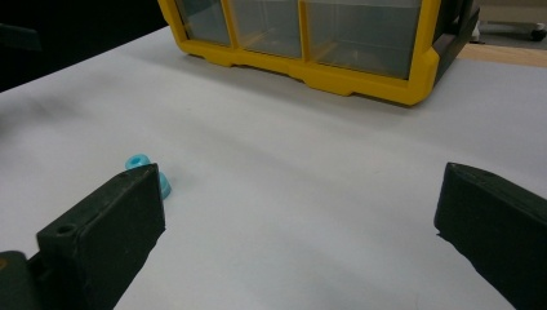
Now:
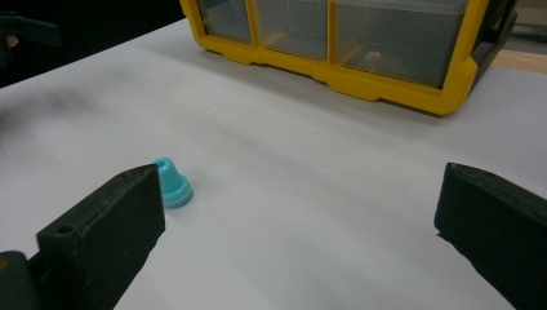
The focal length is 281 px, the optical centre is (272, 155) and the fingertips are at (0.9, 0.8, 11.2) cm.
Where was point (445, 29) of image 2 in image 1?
[408, 22]
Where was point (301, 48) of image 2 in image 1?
[278, 48]
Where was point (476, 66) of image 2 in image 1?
[438, 56]
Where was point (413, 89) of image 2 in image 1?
[383, 82]
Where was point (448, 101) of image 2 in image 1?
[414, 91]
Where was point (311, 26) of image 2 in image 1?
[290, 27]
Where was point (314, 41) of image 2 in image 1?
[293, 42]
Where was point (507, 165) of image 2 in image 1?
[475, 153]
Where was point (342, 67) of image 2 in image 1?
[317, 64]
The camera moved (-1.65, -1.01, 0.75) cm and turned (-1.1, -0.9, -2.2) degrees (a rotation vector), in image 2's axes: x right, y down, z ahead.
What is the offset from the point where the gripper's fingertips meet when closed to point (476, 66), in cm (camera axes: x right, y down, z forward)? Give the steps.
Match in image 1: (438, 56)
Lens distortion: small
With the camera's turn undone = (438, 56) rotated by (1.1, 0.9, 2.2) degrees = (449, 56)
Disparity in x = 449 - 476 = -27 px
Pixels from centre = 449 - 272 = 177 px
Depth = (focal length * move right - pixels from centre * move ahead) / disparity = (281 * (-1.65) - 177 * 0.75) / (-27) = (-463.65 - 132.75) / (-27) = -596.4 / (-27) = 22.1 cm
Right of the camera ≈ 16.3 cm
Down from the camera ≈ -7.1 cm
From the fingertips = (right, down, depth) - fingertips = (16.3, -7.1, 22.1) - (0.9, 0.8, 11.2) = (15.4, -7.9, 10.9) cm
Is that point where the fingertips would close? no
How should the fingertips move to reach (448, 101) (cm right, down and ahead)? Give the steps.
Match in image 1: (414, 91)
Lens distortion: small
With the camera's turn undone = (414, 91) rotated by (1.1, 0.9, 2.2) degrees = (423, 90)
Disparity in x = 423 - 448 = -25 px
Pixels from centre = 423 - 272 = 151 px
Depth = (focal length * move right - pixels from centre * move ahead) / disparity = (281 * (-1.65) - 151 * 0.75) / (-25) = (-463.65 - 113.25) / (-25) = -576.9 / (-25) = 23.1 cm
Right of the camera = (x - centre x) * depth / focal length = (448 - 272) * 23.1 / 281 = 14.5 cm
Down from the camera = (y - centre y) * depth / focal length = (101 - 155) * 23.1 / 281 = -4.4 cm
From the fingertips = (right, down, depth) - fingertips = (14.5, -4.4, 23.1) - (0.9, 0.8, 11.2) = (13.6, -5.2, 11.9) cm
Is that point where the fingertips would close? no
